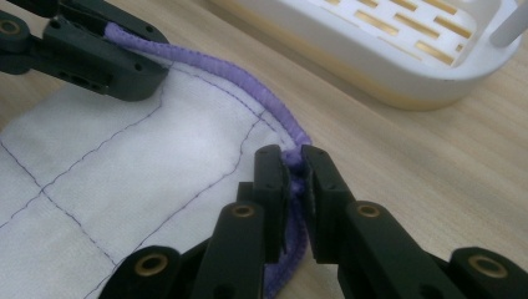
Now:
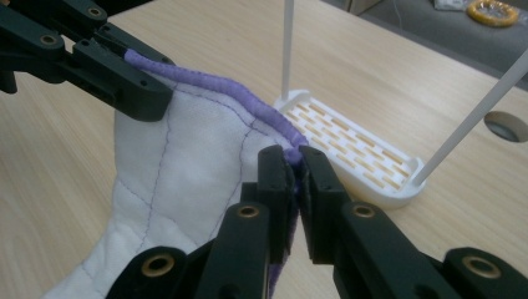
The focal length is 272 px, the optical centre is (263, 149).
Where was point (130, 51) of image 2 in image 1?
moved
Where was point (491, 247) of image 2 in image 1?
out of view
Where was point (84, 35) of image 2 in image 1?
moved
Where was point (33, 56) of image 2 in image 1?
moved
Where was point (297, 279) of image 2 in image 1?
hidden
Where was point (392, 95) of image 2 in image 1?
out of view
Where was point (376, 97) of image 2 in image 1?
out of view
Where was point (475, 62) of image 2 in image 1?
out of view
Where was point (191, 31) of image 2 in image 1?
out of view
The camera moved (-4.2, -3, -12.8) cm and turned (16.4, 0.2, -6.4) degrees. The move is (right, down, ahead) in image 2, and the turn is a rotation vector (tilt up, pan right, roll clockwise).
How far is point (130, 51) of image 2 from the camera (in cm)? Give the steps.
In image 1: it moved, so can't triangulate
Depth by eye ≈ 11.7 cm
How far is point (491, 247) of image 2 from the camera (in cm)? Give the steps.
In image 1: out of view, so can't triangulate
Depth by eye ≈ 23.1 cm
